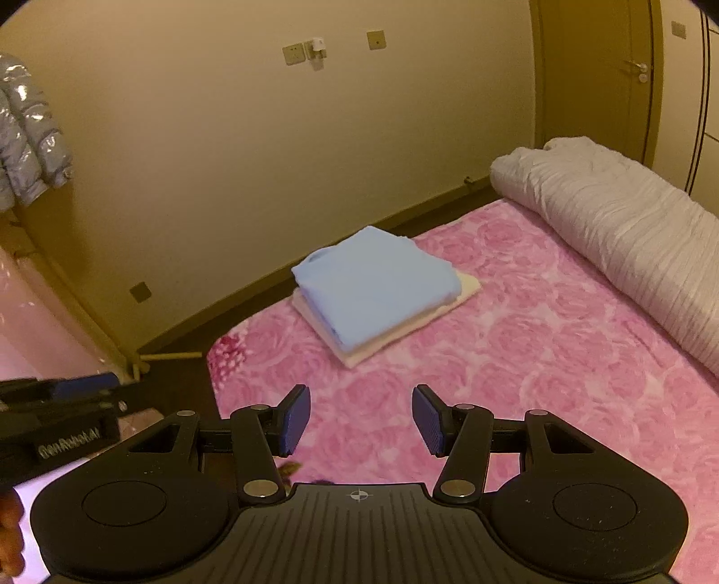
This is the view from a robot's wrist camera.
Between the point at (563, 68) and the point at (589, 381), the one more in the foreground is the point at (589, 381).
The point at (602, 181) appears at a camera distance of 66.4 centimetres.
The range from the camera to the point at (189, 234) is 138.6 centimetres.
For the point at (327, 75) versus the point at (453, 374), the deeper object is the point at (327, 75).
In this image, the depth of the point at (397, 274) is roughly 66.6 centimetres.
distance from the point at (189, 234) to the point at (397, 274) is roughly 113.0 centimetres
